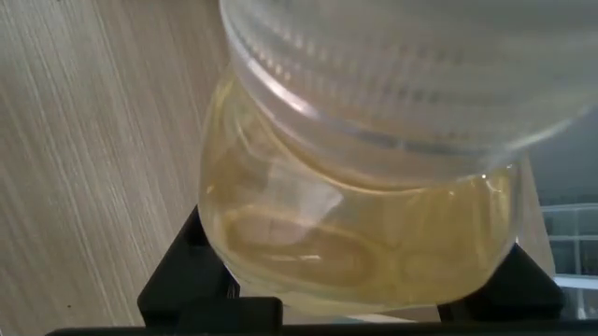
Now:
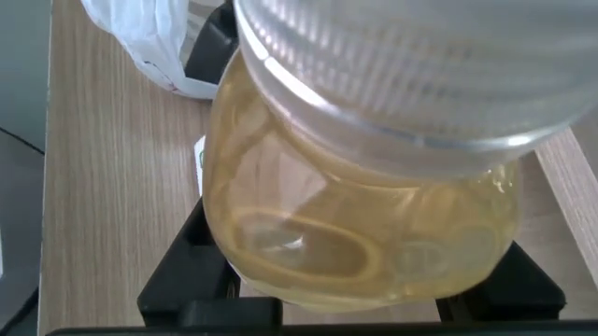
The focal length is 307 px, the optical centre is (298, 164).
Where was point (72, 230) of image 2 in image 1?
out of view
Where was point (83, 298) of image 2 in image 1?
out of view
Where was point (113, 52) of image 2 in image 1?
out of view
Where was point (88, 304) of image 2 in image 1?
out of view
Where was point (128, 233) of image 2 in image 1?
out of view
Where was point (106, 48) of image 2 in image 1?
out of view
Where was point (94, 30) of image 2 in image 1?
out of view
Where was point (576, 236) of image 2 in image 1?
out of view
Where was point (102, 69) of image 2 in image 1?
out of view
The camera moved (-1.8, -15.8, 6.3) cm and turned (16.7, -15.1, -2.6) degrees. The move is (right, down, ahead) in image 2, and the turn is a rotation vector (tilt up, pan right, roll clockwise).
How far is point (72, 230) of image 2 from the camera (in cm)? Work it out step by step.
Same point in image 1: out of view, so can't triangulate
Depth by eye ≈ 24.3 cm
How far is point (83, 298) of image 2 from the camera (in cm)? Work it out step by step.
Same point in image 1: out of view, so can't triangulate
Depth by eye ≈ 23.4 cm
